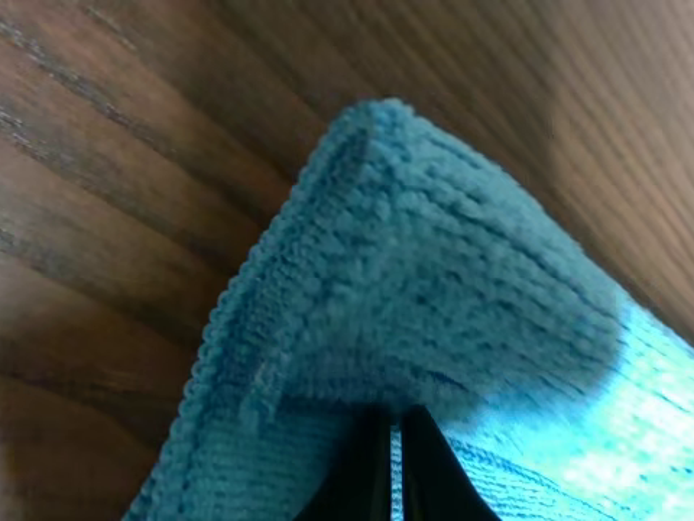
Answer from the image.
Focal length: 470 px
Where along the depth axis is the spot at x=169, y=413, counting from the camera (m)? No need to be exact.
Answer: About 0.08 metres
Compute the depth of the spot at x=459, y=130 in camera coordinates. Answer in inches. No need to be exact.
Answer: About 4 inches
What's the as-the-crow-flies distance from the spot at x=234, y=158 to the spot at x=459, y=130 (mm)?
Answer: About 48 millimetres
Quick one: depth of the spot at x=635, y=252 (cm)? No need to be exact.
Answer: About 14 centimetres
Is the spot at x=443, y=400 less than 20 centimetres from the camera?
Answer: Yes
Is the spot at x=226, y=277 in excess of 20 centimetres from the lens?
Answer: No
